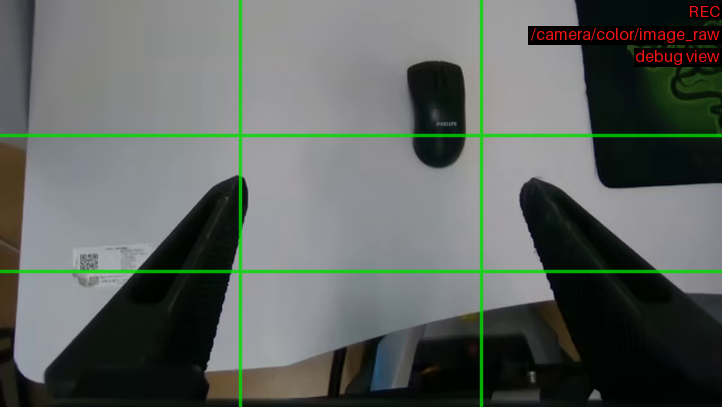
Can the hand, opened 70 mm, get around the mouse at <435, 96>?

Yes.

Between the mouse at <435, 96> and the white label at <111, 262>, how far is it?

Approximately 357 mm.

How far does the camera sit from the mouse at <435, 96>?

Approximately 364 mm.

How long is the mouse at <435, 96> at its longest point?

Approximately 110 mm.

